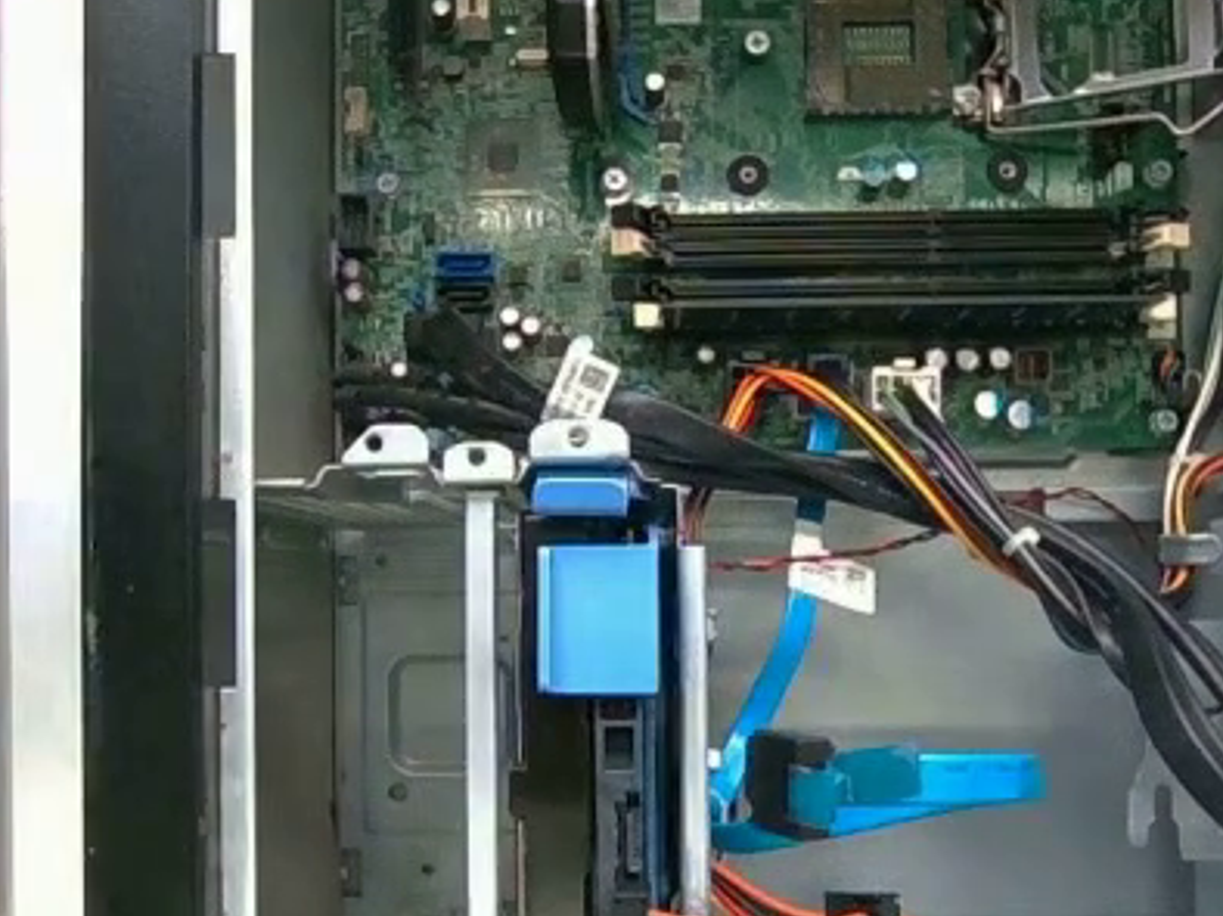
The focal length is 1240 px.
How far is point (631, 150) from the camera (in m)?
0.360
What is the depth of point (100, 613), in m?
0.202
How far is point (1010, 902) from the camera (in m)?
0.370
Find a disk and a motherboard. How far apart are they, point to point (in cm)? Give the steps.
Disk: pixel (600, 619), depth ~ 21.7 cm
Motherboard: pixel (855, 85), depth ~ 35.7 cm
Gap across the image ~ 16.6 cm
Depth gap = 35.7 - 21.7 = 14.0 cm
Straight-line distance = sqrt(gap across the image**2 + depth gap**2) = sqrt(16.6**2 + 14.0**2) = 21.7 cm
